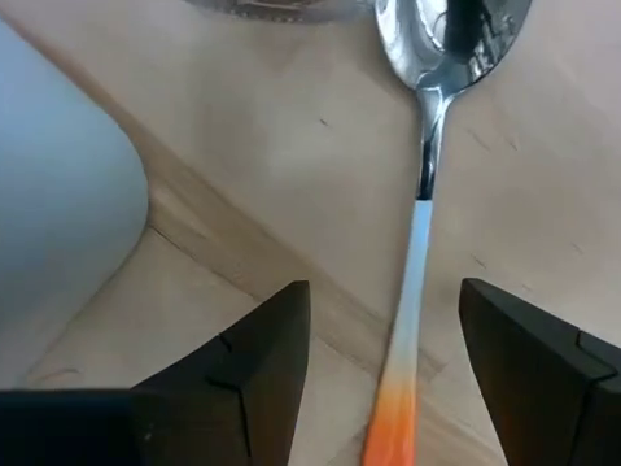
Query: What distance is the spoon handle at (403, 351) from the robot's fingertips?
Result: 13 mm
